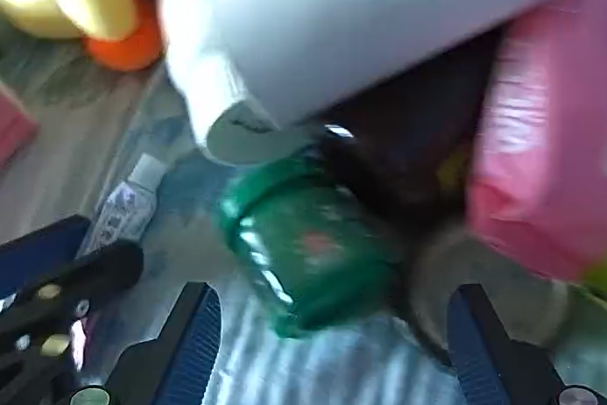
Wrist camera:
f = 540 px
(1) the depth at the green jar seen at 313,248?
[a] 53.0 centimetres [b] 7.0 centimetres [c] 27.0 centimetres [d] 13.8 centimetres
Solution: [d]
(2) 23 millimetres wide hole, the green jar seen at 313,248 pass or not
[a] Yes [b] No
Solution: [b]
